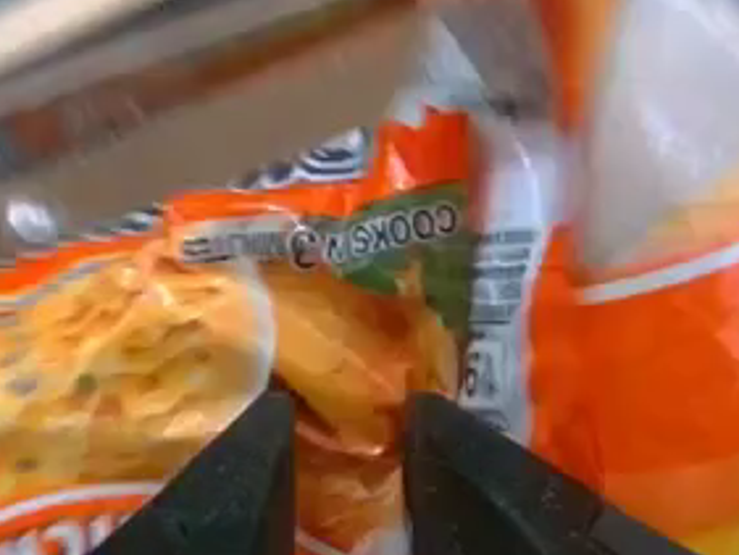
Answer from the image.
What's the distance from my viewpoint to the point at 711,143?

0.10 meters

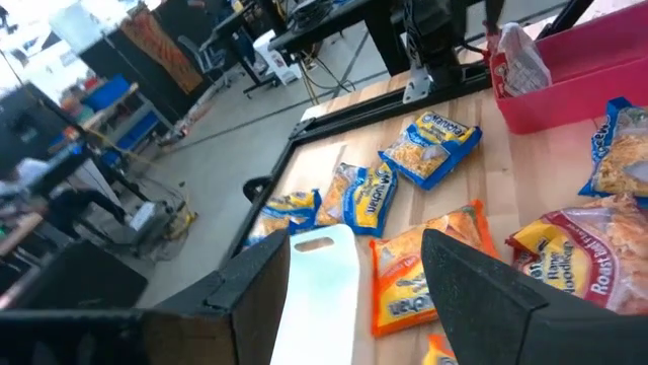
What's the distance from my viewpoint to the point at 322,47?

4.59 meters

